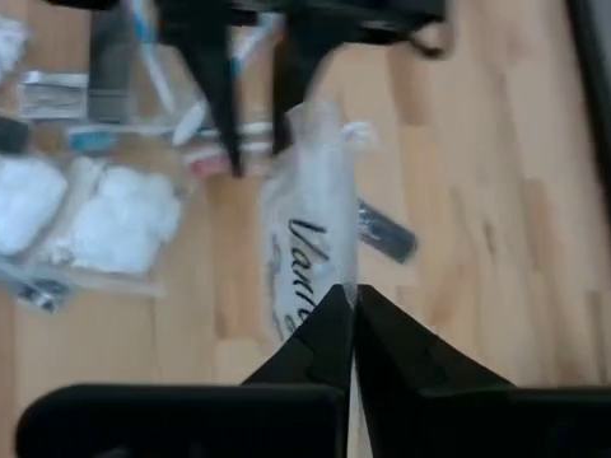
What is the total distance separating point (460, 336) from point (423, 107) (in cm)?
21.8

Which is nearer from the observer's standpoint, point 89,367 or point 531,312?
point 89,367

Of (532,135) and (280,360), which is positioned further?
(532,135)

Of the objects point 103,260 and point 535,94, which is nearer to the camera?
point 103,260

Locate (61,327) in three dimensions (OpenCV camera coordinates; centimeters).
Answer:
(-17.7, 7.2, 30.1)

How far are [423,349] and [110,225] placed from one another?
0.28 m

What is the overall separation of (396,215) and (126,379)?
0.26 metres

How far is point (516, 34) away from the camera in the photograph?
439 mm

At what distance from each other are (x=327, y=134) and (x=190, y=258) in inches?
9.06

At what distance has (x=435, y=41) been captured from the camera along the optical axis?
415mm

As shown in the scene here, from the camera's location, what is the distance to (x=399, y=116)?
0.39 m

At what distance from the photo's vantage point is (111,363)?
11.95 inches

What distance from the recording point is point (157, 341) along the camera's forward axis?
31.3 cm

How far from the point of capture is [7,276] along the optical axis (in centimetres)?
28.9

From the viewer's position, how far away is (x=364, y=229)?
0.36m

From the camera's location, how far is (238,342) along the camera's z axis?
325 millimetres

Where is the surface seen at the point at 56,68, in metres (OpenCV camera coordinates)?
(-0.199, -0.128, 0.332)
